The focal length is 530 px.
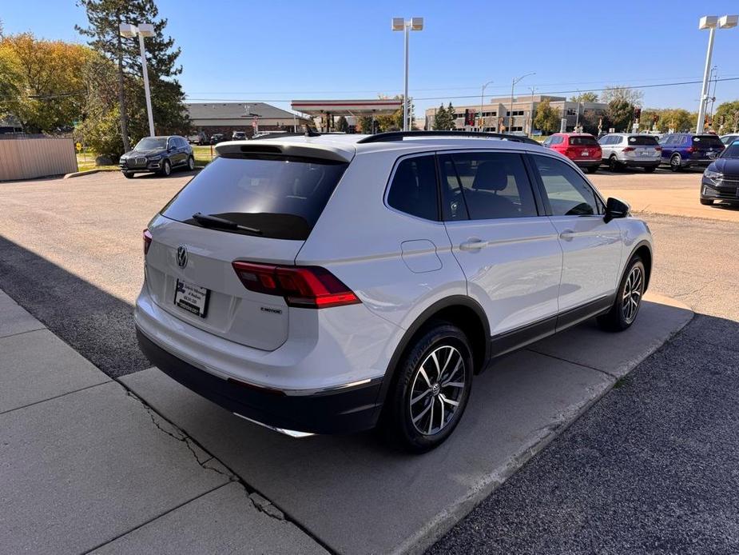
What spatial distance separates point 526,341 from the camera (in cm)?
378

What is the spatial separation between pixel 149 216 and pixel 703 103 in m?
32.7

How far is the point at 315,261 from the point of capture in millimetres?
2428

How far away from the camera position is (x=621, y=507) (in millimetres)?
2730

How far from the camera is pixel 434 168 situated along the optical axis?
125 inches

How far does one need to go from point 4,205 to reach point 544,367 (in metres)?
15.6

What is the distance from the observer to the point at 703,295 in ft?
20.8

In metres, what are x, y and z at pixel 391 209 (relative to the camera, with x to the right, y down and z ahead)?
(0.12, -0.36, 2.82)

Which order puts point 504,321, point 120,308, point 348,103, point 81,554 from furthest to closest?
1. point 348,103
2. point 120,308
3. point 504,321
4. point 81,554

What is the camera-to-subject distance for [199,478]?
2.87 meters

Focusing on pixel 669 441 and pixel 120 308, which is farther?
pixel 120 308

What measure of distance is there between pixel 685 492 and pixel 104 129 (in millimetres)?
37295

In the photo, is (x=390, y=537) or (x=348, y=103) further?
(x=348, y=103)

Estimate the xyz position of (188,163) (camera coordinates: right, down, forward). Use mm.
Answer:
(-8746, -5515, 25797)

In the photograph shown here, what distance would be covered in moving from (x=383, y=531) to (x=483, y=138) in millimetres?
2621

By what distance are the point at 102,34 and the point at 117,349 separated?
1514 inches

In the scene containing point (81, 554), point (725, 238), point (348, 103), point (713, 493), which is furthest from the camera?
point (348, 103)

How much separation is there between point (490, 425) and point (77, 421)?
266 centimetres

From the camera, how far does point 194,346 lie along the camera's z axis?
285 centimetres

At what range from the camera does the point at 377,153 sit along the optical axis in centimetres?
288

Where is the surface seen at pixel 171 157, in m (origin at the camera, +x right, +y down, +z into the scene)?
(-8.75, -5.31, 23.52)

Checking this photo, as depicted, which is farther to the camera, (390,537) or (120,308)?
(120,308)

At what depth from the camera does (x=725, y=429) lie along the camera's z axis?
3.47 metres
